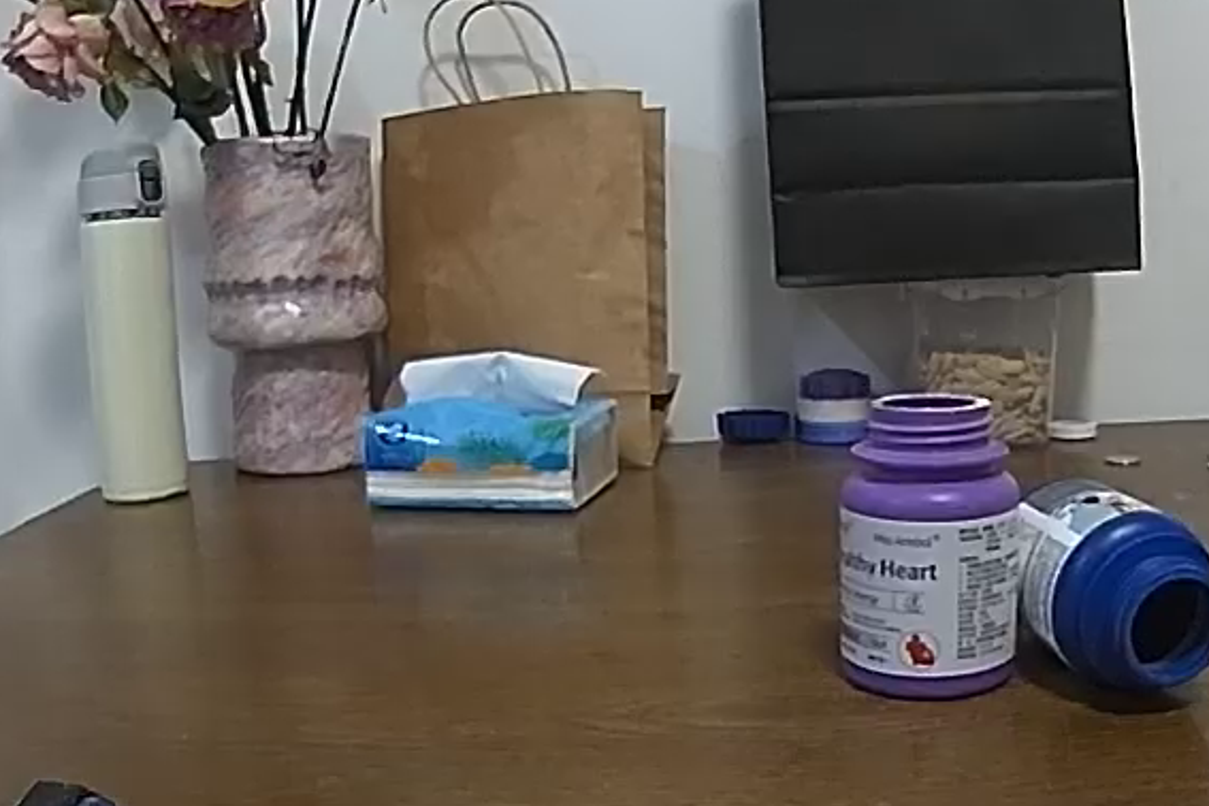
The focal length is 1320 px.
Question: Give a pixel on a purple bottle, and its distance along the optical axis in meters.
Answer: (926, 576), 0.439 m

Question: Find the tissue box and give the pixel.
Answer: (489, 459)

